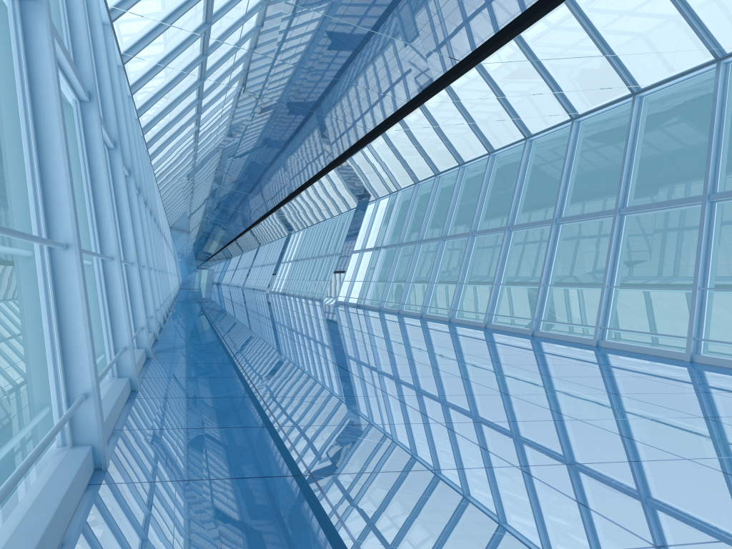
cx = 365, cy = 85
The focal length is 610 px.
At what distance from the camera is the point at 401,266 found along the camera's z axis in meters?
38.0

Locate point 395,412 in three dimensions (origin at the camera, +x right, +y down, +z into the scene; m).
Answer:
(0.20, 2.21, 4.09)

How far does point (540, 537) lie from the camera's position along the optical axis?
2.10 metres

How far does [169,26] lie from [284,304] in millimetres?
16920

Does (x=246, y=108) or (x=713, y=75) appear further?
(x=713, y=75)

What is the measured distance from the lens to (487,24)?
6.67 m

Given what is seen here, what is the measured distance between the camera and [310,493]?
2457 millimetres

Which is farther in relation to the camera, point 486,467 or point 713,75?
point 713,75

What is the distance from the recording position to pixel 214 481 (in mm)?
2560

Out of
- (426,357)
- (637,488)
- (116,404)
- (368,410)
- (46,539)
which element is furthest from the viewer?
(426,357)

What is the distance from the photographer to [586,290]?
127 feet

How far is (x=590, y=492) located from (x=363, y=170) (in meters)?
13.9

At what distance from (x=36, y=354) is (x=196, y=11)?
1066 cm

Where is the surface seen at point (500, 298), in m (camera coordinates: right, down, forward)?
(7.78, 12.35, 35.15)

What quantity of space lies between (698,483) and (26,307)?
15.4 m

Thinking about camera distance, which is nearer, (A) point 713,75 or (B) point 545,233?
(B) point 545,233

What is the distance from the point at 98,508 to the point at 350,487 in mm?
986

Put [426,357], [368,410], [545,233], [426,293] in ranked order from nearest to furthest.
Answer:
[368,410], [426,357], [426,293], [545,233]

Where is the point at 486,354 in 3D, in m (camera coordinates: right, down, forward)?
(1.58, 3.52, 7.92)

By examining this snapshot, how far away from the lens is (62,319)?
9.18ft

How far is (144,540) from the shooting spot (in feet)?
6.45

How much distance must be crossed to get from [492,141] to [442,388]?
10137 millimetres

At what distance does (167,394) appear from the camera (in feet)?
14.5
